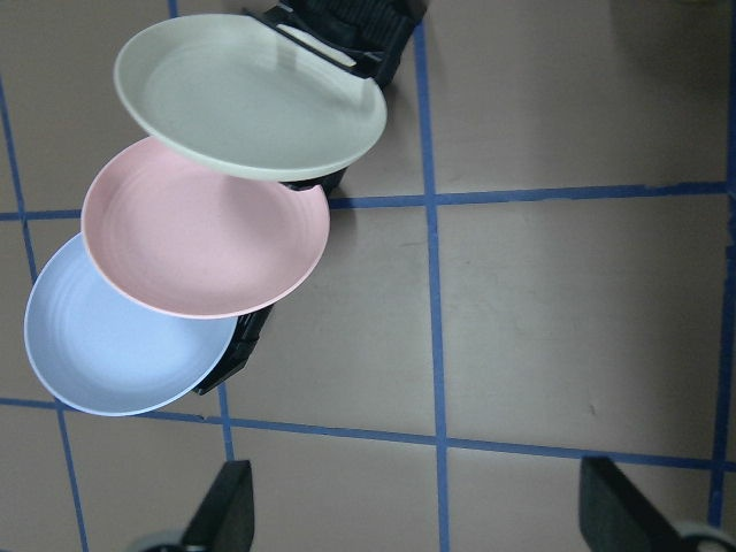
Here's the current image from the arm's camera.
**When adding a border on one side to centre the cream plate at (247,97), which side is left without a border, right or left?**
right

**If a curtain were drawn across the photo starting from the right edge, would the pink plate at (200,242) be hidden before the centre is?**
no

